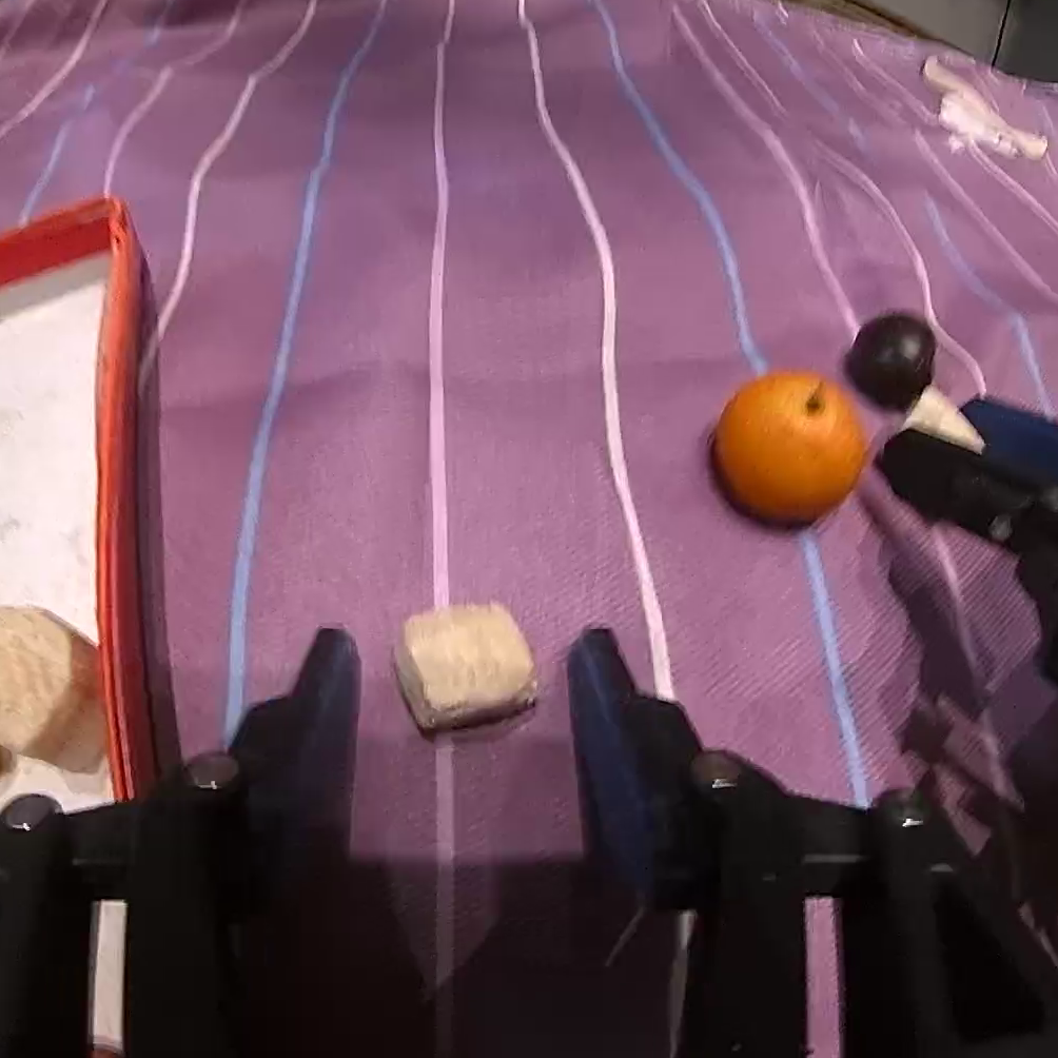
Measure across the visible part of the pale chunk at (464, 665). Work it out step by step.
Real size ≈ 2.2 cm
Edge pixels: (450, 605), (479, 724)
Size in the image = √((479 - 450)² + (724 - 605)²) = 122 px
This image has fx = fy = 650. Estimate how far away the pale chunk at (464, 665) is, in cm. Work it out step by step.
Distance from the camera = focal length · real size / size in the image = 650 · 2.2 / 122 = 11.7 cm
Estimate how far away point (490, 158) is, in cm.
21.0
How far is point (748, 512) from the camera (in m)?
0.141
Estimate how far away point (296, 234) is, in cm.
18.5
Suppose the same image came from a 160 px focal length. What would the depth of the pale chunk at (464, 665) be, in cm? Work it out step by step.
Distance from the camera = focal length · real size / size in the image = 160 · 2.2 / 122 = 2.9 cm
